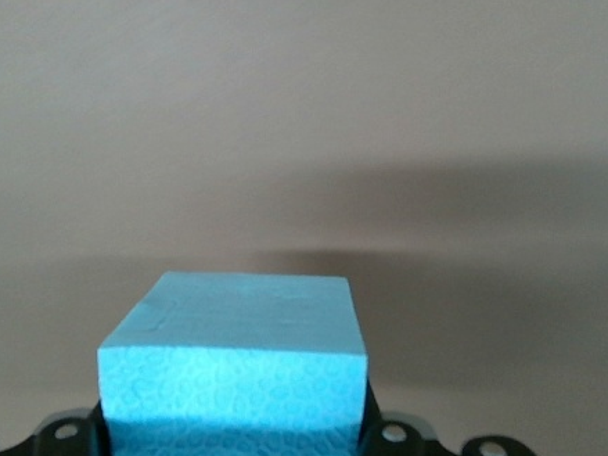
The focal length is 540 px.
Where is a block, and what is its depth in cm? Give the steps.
Pixel: (233, 373)
Edge pixels: (101, 395), (364, 395)
Apparent size = 364 - 101 = 263 px
Physical size ~ 6.0 cm
Depth = focal length * physical size / apparent size = 540 * 6.0 / 263 = 12.3 cm
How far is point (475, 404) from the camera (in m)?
0.268
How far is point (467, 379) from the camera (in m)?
0.267
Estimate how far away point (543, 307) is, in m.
0.257
